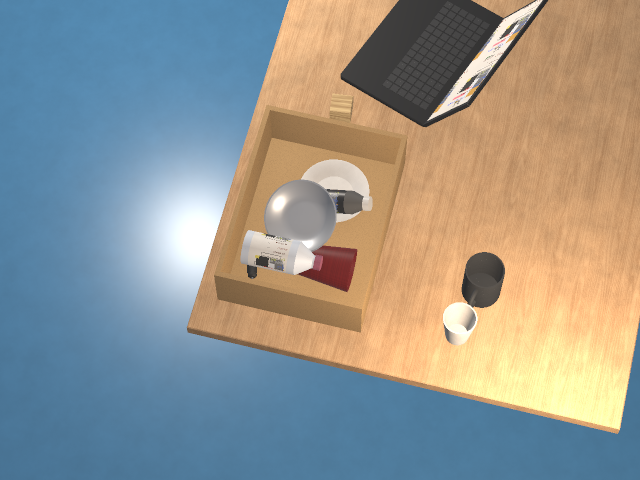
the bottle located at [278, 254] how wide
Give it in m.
0.07 m
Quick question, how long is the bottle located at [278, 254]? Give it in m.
0.16 m
